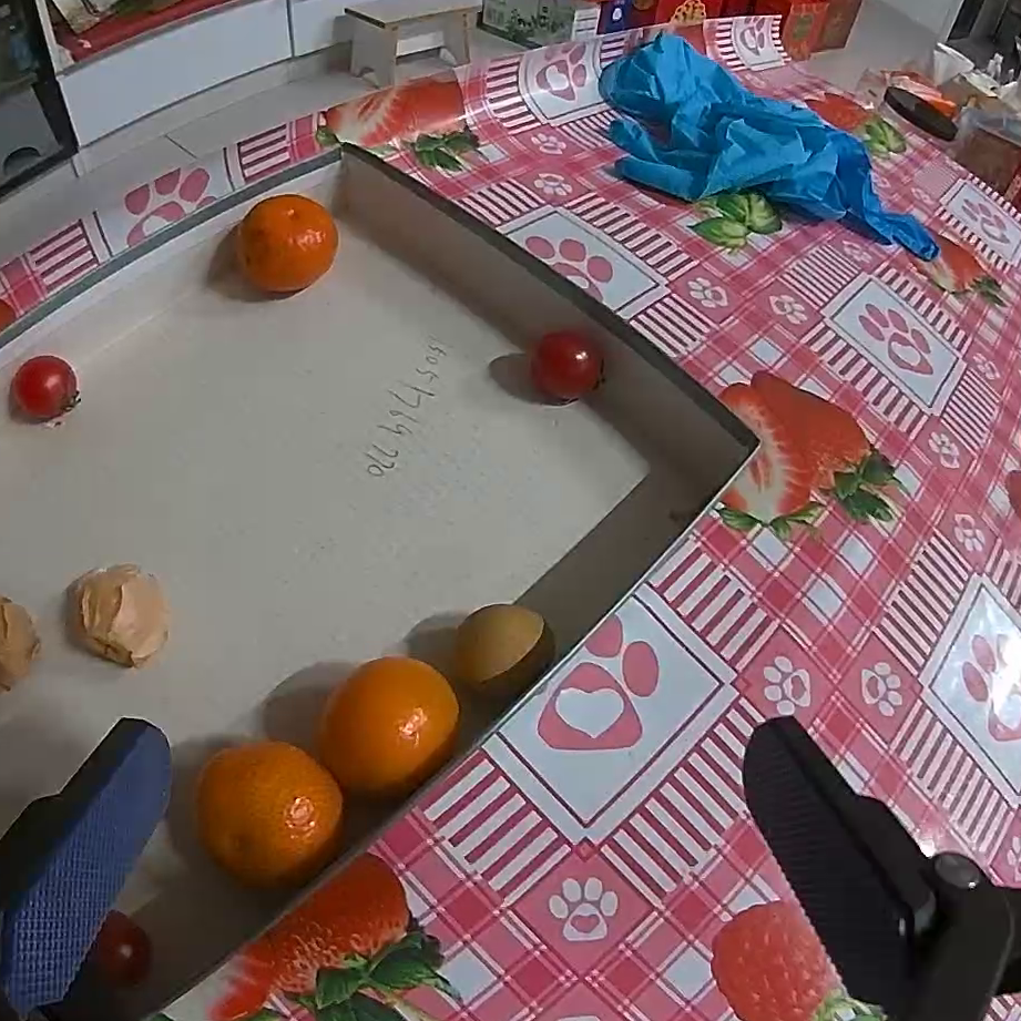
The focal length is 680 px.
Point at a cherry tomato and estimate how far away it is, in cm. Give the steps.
Pixel: (567, 361)
Endpoints: (530, 366), (602, 366)
Apparent size = 602 - 530 = 72 px
Real size ≈ 2.5 cm
Depth = focal length · real size / apparent size = 680 · 2.5 / 72 = 23.6 cm
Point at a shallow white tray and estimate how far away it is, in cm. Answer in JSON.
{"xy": [227, 447], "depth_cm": 21.8}
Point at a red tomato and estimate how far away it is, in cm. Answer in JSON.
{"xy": [123, 947], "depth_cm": 13.2}
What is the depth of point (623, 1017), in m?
0.147
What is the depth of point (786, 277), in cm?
28.6
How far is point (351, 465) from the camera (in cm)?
21.7
